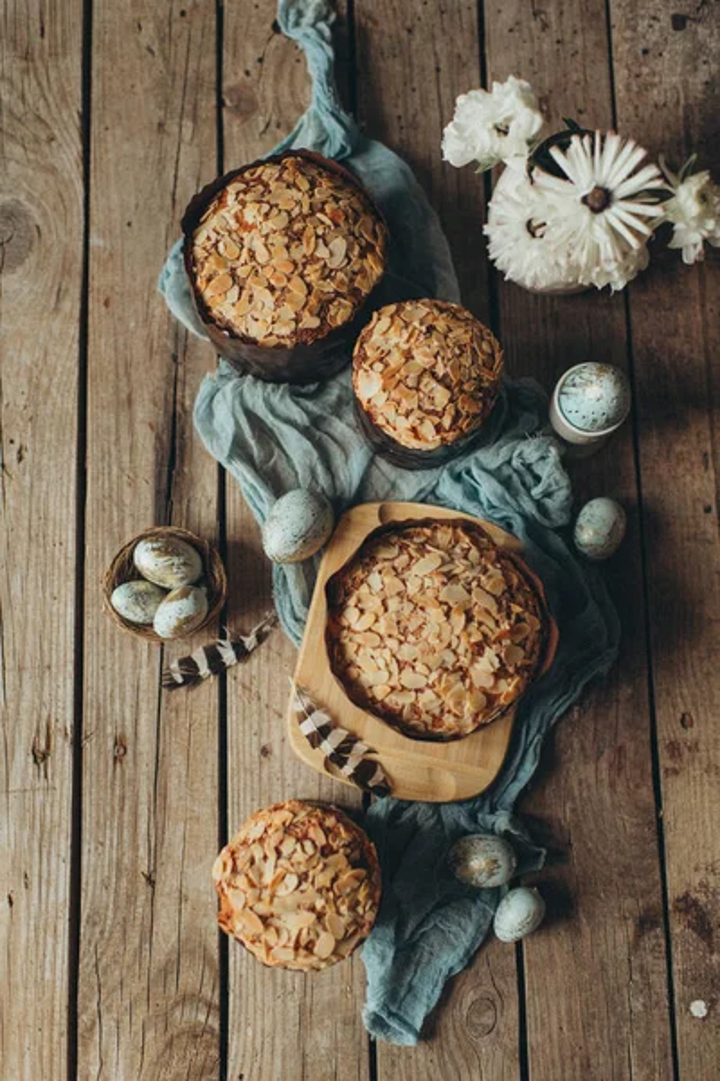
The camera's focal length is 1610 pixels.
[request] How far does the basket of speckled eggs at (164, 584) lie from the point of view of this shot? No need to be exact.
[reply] 1.17 meters
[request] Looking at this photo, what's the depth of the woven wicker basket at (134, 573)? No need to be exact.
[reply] 1.19 meters
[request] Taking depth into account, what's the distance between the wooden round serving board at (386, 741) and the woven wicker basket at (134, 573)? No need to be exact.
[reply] 0.22 meters
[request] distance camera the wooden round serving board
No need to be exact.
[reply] 1.16 meters
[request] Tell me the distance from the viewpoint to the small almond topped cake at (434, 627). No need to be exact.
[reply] 1.11 meters
